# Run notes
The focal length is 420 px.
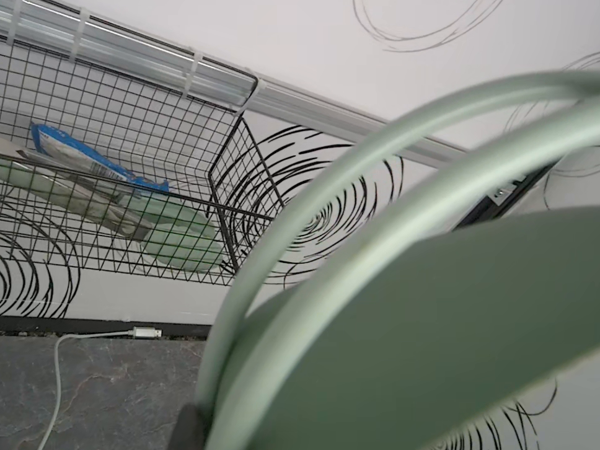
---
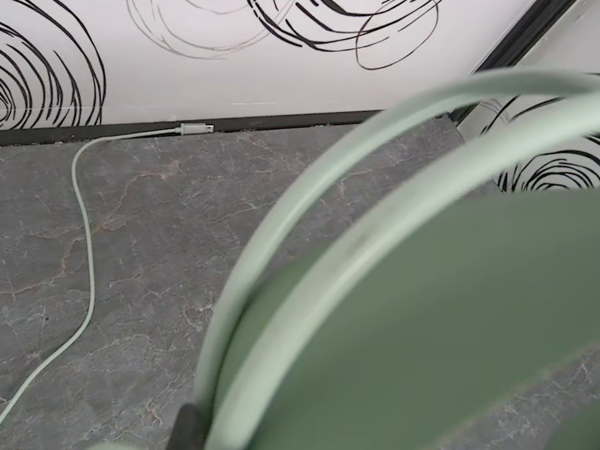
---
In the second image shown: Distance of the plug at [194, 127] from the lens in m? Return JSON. {"value_m": 0.558}
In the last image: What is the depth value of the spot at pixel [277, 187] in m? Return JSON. {"value_m": 0.551}
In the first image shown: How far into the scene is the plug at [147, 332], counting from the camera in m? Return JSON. {"value_m": 0.655}
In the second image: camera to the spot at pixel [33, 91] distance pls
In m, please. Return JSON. {"value_m": 0.440}
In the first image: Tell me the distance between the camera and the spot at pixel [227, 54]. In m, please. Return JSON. {"value_m": 0.424}
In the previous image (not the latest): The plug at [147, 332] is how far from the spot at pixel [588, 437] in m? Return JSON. {"value_m": 0.636}
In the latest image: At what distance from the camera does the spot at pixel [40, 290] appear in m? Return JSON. {"value_m": 0.375}
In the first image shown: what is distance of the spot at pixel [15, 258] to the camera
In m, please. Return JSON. {"value_m": 0.497}
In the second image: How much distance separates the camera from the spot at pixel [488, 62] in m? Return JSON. {"value_m": 0.735}
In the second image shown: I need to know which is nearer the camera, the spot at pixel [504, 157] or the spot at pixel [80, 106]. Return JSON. {"value": "spot at pixel [504, 157]"}
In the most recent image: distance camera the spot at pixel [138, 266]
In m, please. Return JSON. {"value_m": 0.427}
